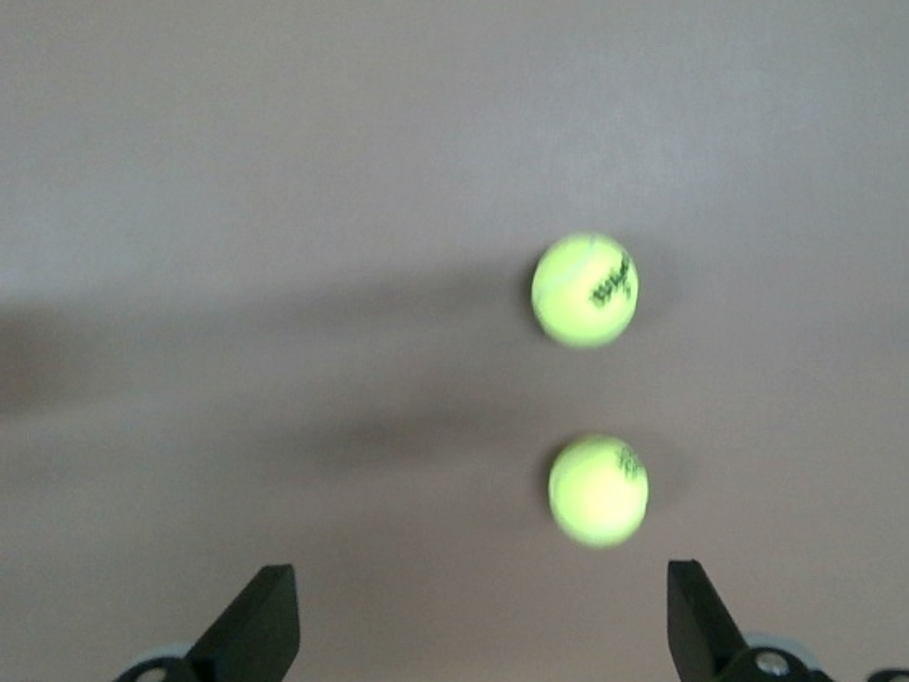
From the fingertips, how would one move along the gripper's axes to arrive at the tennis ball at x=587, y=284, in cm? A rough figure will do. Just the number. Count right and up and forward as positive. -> [+5, +7, +22]
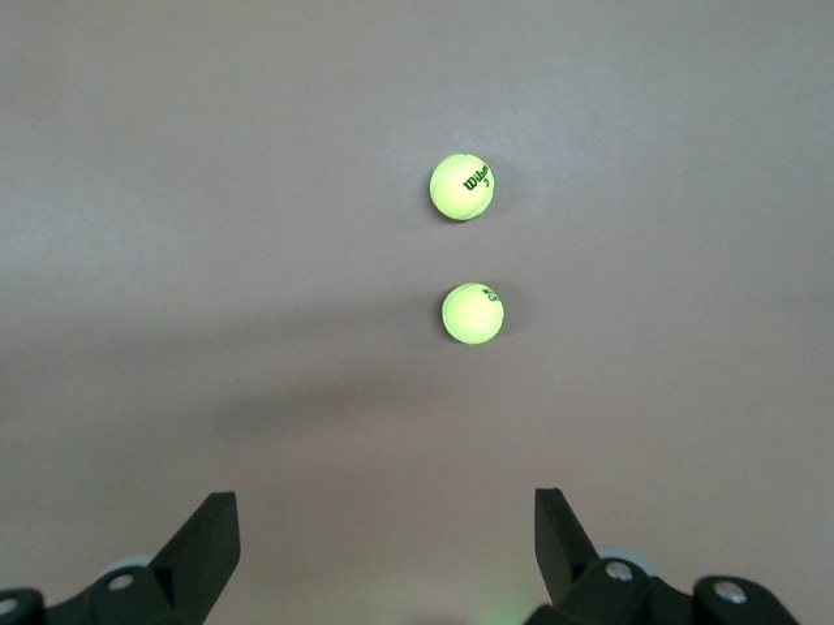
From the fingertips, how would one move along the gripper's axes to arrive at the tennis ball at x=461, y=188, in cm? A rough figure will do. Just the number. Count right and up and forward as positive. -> [+6, +15, +37]
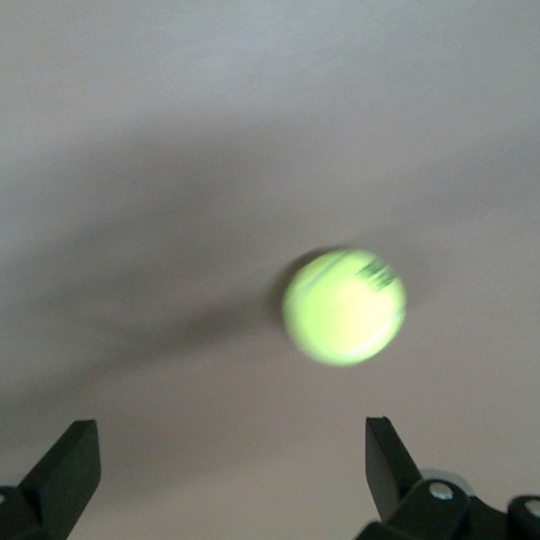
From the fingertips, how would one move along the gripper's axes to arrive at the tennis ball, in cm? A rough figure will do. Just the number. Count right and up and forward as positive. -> [+6, +3, +10]
